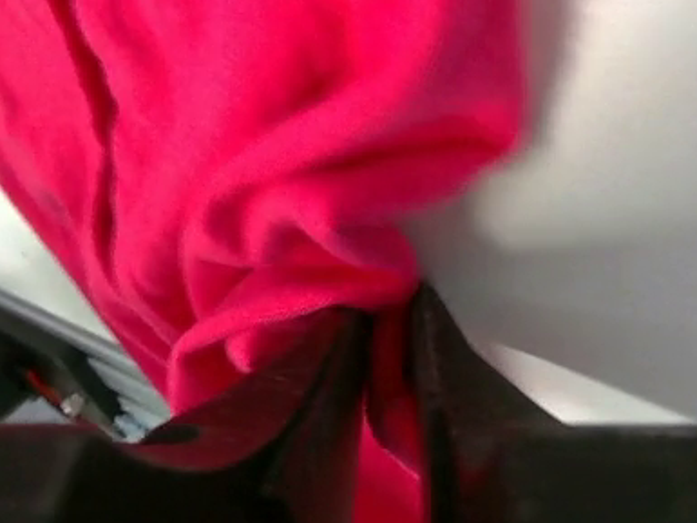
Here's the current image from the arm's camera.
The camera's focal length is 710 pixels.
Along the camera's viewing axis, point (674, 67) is eight centimetres out.
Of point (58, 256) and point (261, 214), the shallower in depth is point (261, 214).
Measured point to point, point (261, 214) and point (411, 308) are three centimetres apart.
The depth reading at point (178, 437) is eight centimetres.
